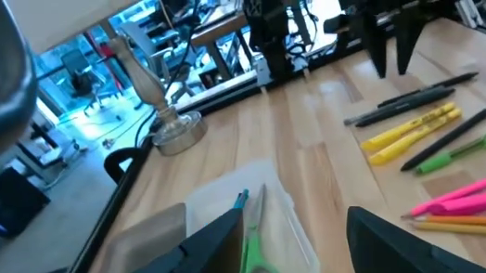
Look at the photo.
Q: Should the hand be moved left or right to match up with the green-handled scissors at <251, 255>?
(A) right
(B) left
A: (B) left
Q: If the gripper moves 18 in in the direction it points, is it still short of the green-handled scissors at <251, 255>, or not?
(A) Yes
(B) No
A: (B) No
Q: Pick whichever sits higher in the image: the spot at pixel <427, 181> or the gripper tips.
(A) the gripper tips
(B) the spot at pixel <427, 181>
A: (B) the spot at pixel <427, 181>
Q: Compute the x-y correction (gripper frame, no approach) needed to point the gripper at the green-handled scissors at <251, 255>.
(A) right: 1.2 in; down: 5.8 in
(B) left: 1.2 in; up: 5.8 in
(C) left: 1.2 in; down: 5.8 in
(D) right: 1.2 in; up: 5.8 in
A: (C) left: 1.2 in; down: 5.8 in
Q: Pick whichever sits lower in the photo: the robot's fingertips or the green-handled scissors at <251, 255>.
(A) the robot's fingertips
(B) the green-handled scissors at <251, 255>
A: (B) the green-handled scissors at <251, 255>
